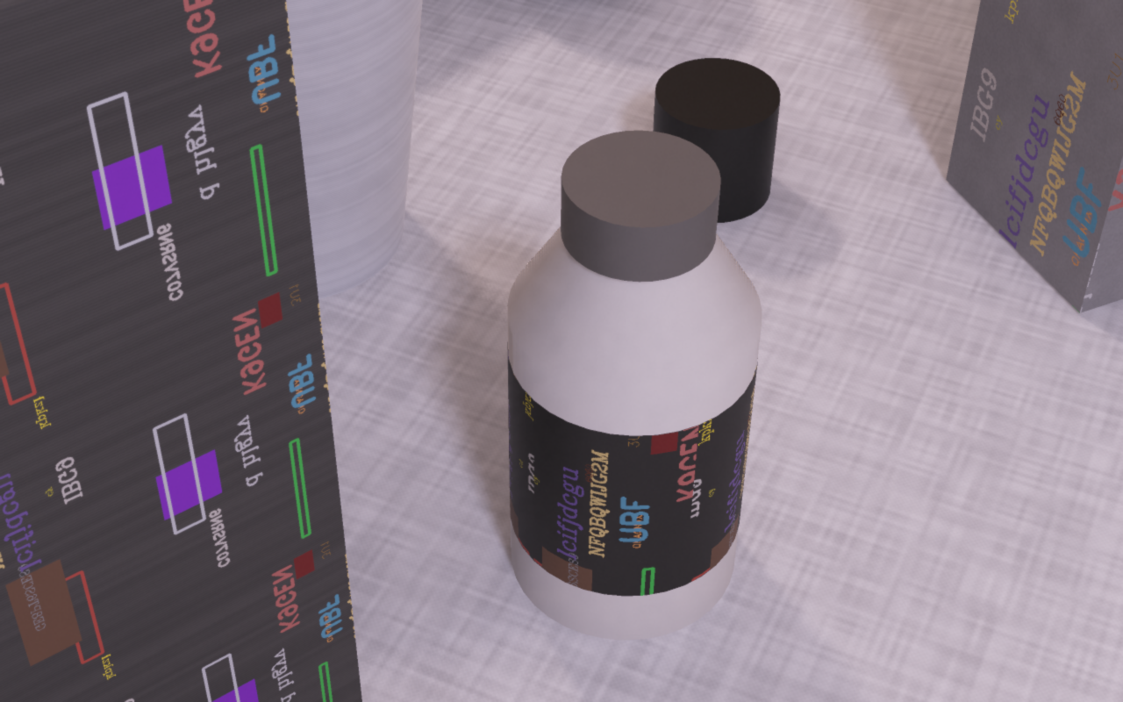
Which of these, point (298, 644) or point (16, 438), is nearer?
point (16, 438)

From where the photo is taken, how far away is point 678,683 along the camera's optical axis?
15.14 inches

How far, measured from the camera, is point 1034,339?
0.466 meters

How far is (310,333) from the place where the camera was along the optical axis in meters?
0.298

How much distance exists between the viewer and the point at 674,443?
1.158 ft

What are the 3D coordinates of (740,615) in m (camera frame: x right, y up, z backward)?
(0.040, -0.058, -0.398)

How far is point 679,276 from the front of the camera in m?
0.340

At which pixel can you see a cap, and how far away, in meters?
(725, 125), 0.479 meters

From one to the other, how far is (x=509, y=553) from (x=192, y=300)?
0.492ft

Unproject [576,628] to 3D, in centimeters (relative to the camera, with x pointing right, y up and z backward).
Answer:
(0.3, -6.1, -39.4)

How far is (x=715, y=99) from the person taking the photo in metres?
0.488

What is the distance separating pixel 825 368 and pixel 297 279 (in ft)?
0.658

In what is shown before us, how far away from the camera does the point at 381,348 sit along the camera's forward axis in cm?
46.1

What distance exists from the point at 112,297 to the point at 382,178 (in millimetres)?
196

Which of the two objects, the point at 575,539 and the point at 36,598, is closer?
the point at 36,598

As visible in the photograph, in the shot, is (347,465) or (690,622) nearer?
(690,622)

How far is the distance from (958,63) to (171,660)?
1.102 ft

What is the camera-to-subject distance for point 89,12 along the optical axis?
0.781 feet
